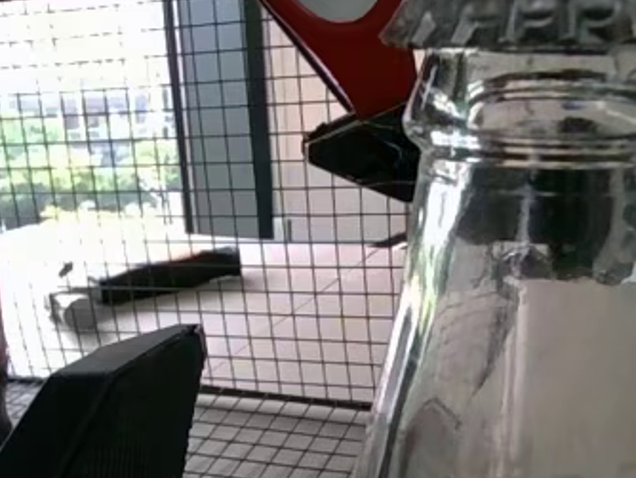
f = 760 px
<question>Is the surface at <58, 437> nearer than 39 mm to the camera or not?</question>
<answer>No.</answer>
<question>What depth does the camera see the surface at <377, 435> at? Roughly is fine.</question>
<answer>84 mm.</answer>
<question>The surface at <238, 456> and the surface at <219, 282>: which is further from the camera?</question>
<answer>The surface at <219, 282>.</answer>
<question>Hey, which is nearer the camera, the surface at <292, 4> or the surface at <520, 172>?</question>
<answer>The surface at <520, 172>.</answer>
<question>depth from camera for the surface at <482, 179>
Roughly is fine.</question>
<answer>81 mm.</answer>
